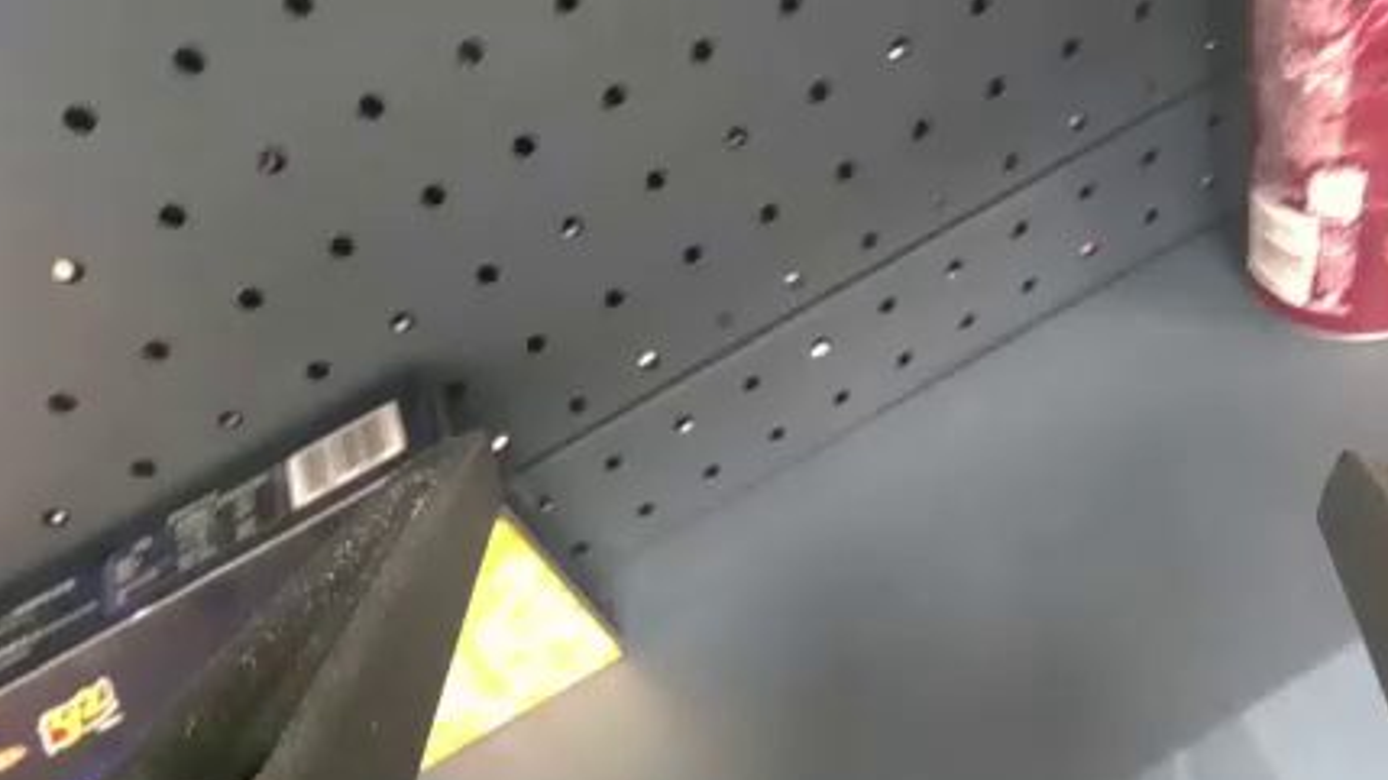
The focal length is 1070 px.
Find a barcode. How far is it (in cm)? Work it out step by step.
Pixel: (360, 445)
Edge pixels: (289, 486), (399, 425)
Apparent size = sqrt((399 - 289)^2 + (486 - 425)^2) = 126 px
Actual size: about 3.1 cm
Distance = focal length * actual size / apparent size = 1070 * 3.1 / 126 = 26.3 cm
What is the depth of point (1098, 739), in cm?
28.3
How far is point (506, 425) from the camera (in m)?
0.310
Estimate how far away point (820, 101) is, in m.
0.286
